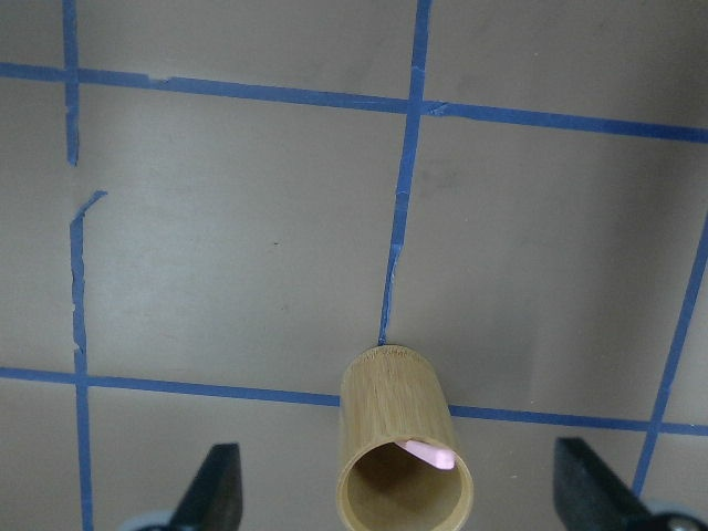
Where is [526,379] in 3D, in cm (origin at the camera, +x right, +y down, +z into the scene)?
(13.9, 9.4, 42.3)

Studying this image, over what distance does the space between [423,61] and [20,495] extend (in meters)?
0.496

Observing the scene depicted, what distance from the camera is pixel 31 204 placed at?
1.263ft

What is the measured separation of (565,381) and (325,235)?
231mm

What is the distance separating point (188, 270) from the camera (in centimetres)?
39.8

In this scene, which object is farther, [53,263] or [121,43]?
[53,263]

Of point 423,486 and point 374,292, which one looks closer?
point 423,486

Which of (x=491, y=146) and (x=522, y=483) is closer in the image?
(x=491, y=146)

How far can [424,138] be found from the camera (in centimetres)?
37.3

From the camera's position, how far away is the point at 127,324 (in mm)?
410

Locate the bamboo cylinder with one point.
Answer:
(401, 454)

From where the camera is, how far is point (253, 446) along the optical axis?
43.8 cm

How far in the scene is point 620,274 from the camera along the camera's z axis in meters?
0.400

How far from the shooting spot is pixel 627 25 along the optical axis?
13.94 inches

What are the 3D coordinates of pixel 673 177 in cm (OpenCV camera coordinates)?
(23.5, -6.5, 38.1)

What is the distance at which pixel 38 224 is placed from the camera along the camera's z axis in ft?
1.276

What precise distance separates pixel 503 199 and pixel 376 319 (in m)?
0.134
